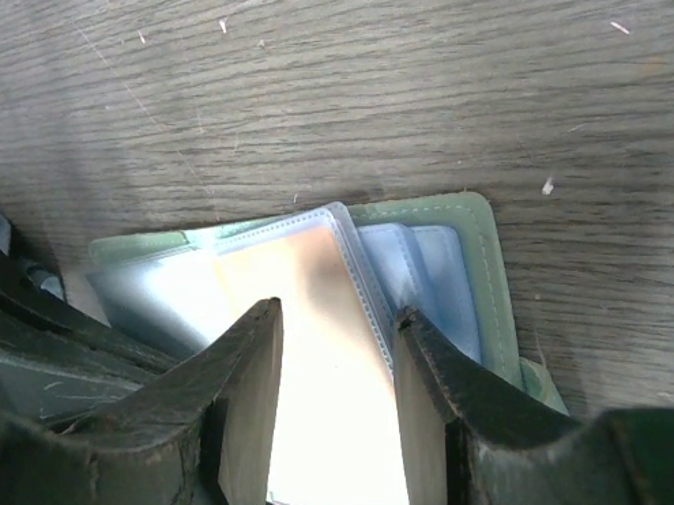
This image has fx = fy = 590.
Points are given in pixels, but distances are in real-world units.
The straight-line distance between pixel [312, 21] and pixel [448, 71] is 4 cm.
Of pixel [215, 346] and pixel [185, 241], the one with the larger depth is pixel [185, 241].
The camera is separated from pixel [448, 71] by 13 cm.
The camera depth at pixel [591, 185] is 12 cm.
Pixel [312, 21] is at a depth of 14 cm.
